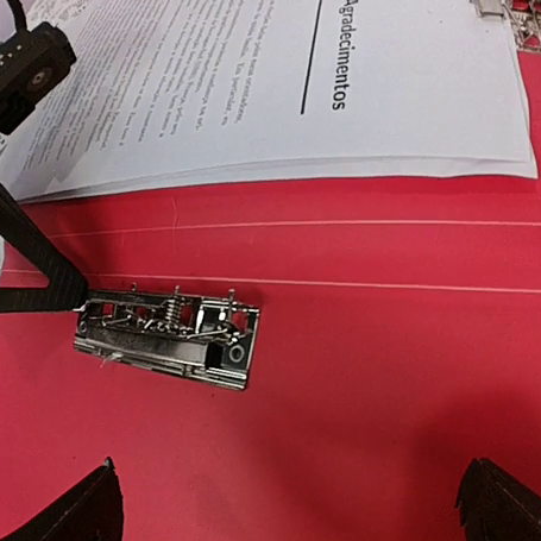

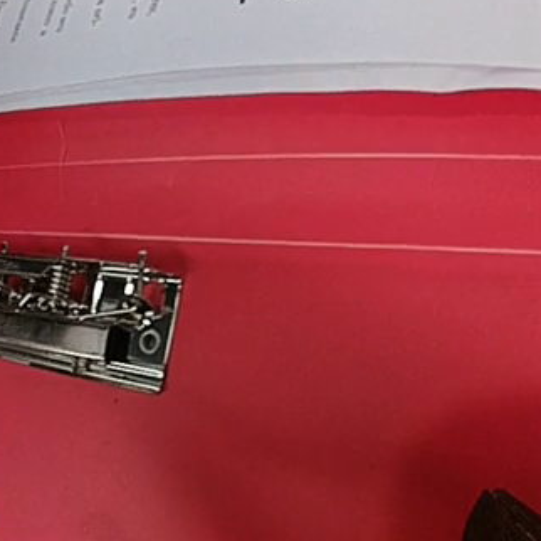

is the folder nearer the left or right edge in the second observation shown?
right
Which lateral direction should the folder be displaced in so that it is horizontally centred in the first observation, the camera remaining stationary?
left
